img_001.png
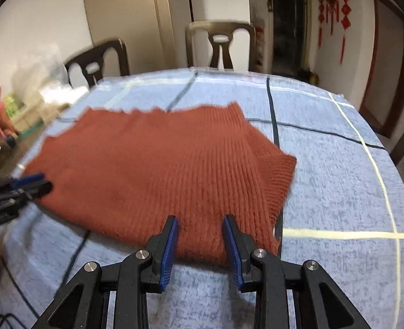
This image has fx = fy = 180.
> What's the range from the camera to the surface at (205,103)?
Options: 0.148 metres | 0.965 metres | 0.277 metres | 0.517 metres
0.277 metres
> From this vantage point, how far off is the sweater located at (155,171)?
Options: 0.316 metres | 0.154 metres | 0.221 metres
0.154 metres
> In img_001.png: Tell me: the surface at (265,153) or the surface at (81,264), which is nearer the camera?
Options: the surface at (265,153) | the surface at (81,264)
the surface at (81,264)
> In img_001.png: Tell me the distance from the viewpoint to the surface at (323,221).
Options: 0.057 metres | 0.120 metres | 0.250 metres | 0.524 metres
0.120 metres
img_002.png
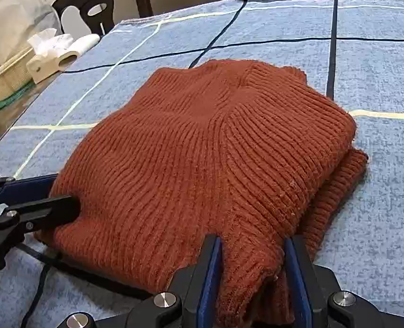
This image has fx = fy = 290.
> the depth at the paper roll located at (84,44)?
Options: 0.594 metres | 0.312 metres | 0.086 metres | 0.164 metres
0.594 metres
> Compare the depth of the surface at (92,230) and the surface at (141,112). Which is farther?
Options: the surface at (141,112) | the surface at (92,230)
the surface at (141,112)
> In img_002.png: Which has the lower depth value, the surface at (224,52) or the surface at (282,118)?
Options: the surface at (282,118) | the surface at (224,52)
the surface at (282,118)
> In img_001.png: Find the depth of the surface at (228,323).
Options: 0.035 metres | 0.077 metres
0.077 metres
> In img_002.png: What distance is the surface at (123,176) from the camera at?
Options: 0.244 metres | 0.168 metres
0.168 metres
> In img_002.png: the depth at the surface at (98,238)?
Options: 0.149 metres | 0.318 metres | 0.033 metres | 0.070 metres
0.149 metres
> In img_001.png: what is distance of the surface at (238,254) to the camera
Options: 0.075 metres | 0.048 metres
0.075 metres
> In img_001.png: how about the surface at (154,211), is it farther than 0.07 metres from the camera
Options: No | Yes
Yes
